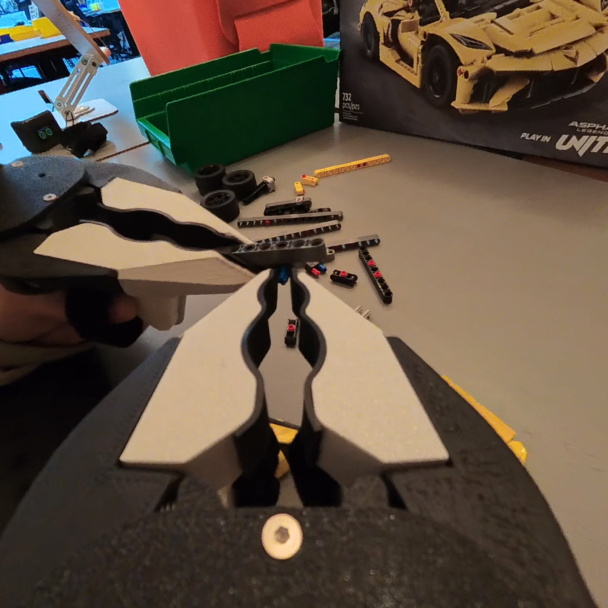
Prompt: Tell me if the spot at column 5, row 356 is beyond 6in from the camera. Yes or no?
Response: Yes

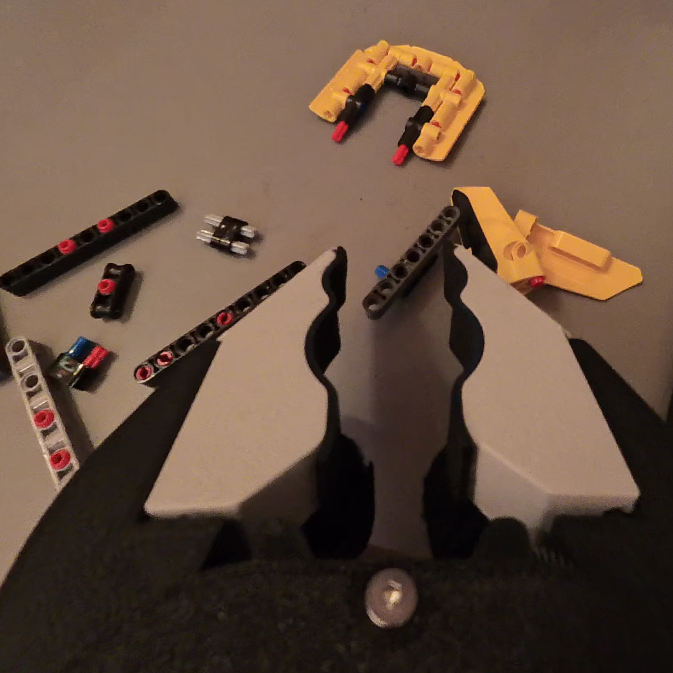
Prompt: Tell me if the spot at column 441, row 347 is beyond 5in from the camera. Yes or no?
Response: Yes

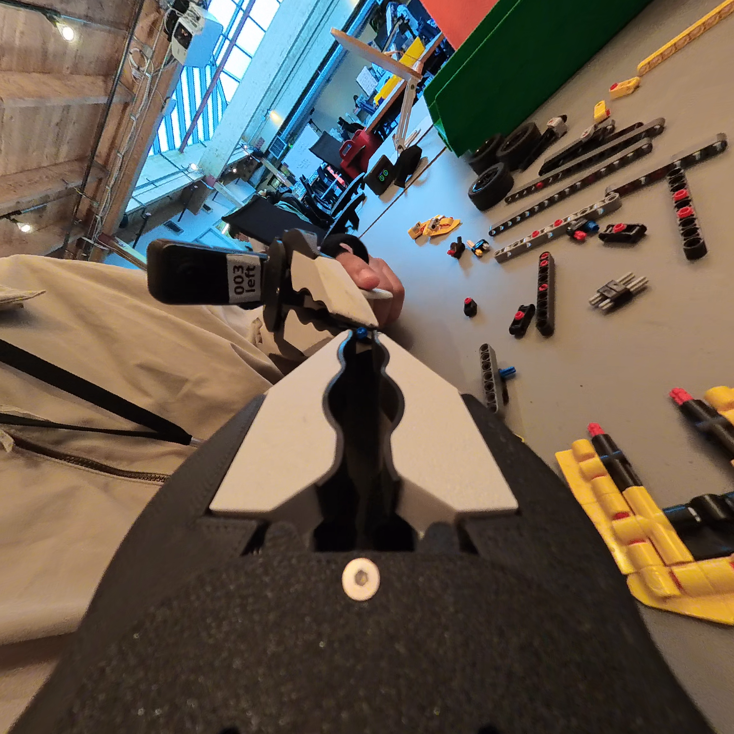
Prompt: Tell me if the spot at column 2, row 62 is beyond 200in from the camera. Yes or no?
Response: No

